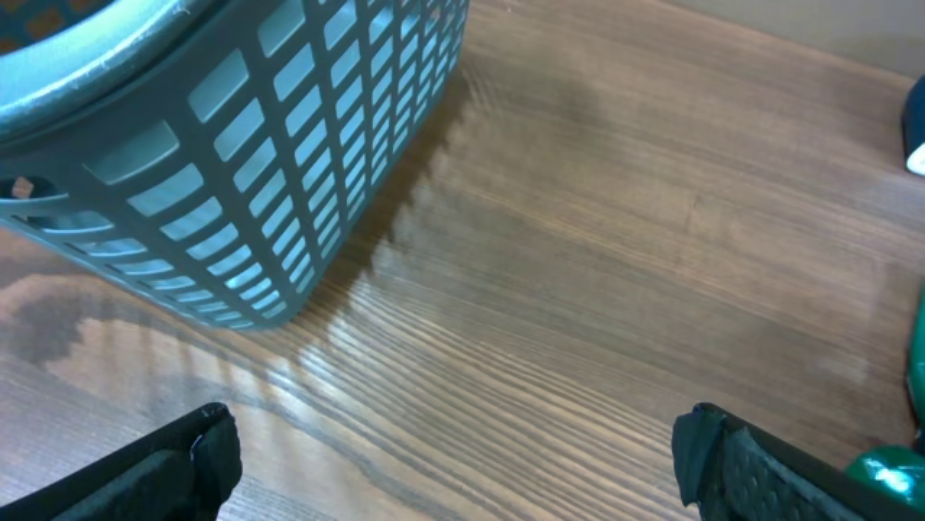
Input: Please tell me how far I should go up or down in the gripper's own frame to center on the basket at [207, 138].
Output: 1.5 inches up
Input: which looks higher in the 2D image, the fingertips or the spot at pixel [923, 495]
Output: The fingertips
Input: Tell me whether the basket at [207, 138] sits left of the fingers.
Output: Yes
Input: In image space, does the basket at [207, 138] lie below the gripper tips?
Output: No
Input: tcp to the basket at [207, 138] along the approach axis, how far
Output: 3.8 inches
